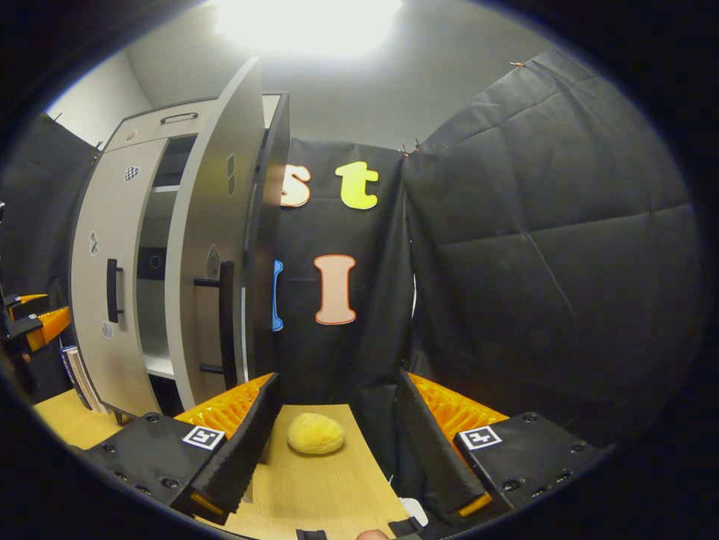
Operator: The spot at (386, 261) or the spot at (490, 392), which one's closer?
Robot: Comparing the spot at (490, 392) with the spot at (386, 261), the nearer to the camera is the spot at (490, 392).
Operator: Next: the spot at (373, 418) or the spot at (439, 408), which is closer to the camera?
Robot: In the comparison between the spot at (373, 418) and the spot at (439, 408), the closer to the camera is the spot at (439, 408).
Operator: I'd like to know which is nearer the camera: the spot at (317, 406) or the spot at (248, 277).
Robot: Between the spot at (248, 277) and the spot at (317, 406), the nearer to the camera turns out to be the spot at (248, 277).
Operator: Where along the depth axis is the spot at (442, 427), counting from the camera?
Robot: The estimated depth of the spot at (442, 427) from the camera is 79 mm.
